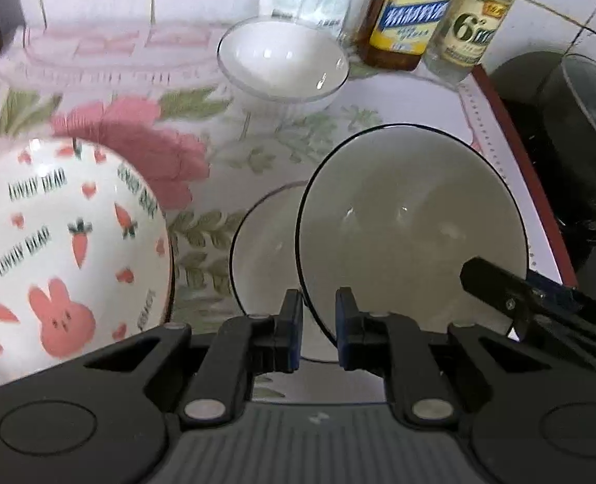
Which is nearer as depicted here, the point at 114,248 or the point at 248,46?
the point at 114,248

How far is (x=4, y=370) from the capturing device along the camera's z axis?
195 mm

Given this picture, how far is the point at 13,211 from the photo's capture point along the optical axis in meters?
0.24

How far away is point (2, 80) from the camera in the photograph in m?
0.32

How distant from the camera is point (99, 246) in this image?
0.25 metres

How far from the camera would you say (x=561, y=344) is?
4.19 inches

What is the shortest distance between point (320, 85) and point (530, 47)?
14.81 inches

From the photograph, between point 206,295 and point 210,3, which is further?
point 210,3

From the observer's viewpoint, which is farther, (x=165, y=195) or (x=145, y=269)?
(x=165, y=195)

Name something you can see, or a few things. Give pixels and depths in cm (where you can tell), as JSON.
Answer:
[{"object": "black-rimmed bowl", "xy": [260, 250]}, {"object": "tabletop", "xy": [416, 105], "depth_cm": 40.8}, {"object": "small white bowl", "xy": [281, 61], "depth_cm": 35.4}, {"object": "carrot-print plate", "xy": [47, 260], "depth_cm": 23.5}, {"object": "large bowl", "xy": [411, 229], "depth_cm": 20.2}]

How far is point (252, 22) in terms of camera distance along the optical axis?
331mm

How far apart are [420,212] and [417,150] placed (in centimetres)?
3.4

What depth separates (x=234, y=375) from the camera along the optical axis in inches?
2.93

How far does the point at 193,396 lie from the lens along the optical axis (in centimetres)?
6.6

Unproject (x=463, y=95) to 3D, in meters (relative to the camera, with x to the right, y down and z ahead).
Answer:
(0.210, -0.184, 0.437)

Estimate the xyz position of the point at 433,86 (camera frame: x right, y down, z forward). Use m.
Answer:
(0.165, -0.188, 0.428)

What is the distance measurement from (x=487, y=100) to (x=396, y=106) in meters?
0.15

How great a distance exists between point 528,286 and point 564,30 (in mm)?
521
